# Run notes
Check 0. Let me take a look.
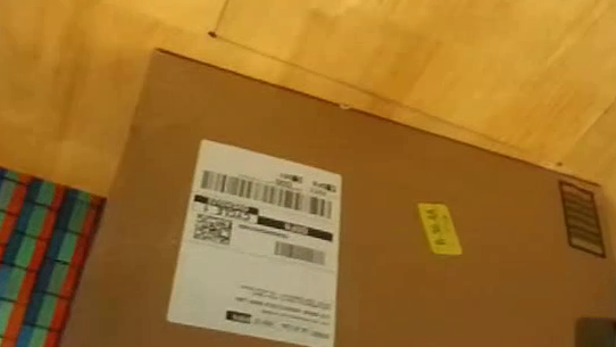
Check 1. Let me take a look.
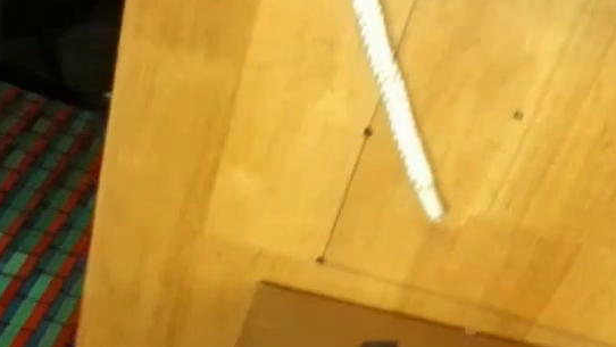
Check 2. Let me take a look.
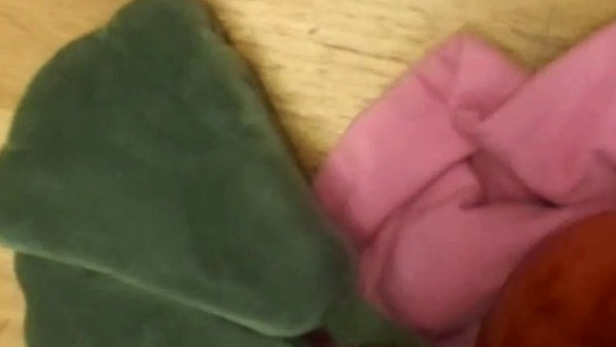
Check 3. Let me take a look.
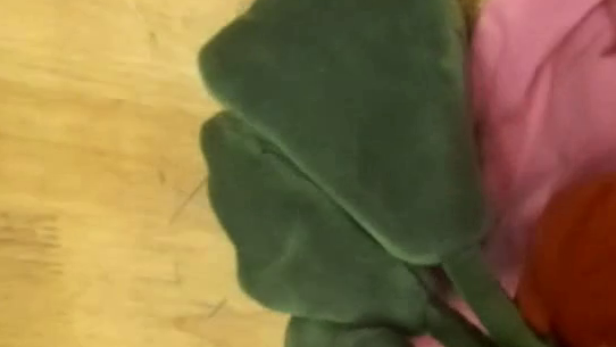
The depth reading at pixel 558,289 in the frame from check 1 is 535 mm.
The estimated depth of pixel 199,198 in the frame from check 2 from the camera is 196 mm.
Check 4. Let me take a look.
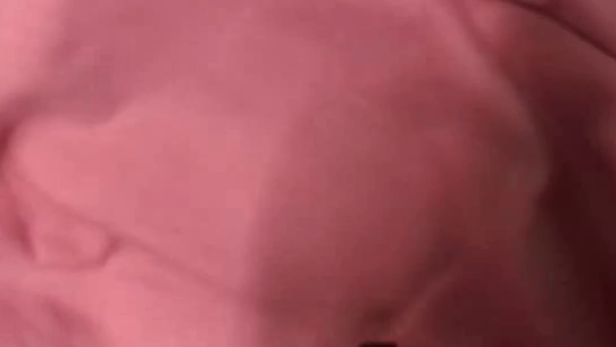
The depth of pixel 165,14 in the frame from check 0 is 650 mm.
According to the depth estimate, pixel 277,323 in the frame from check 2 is 192 mm from the camera.
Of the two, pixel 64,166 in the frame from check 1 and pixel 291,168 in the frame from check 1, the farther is pixel 64,166 in the frame from check 1.
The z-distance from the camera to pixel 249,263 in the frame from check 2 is 193 mm.
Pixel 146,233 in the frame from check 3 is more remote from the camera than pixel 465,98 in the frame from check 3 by 70 mm.
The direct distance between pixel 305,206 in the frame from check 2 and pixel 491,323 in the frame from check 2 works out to 53 mm.
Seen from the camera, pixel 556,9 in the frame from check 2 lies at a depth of 177 mm.
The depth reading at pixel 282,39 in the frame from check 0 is 653 mm.
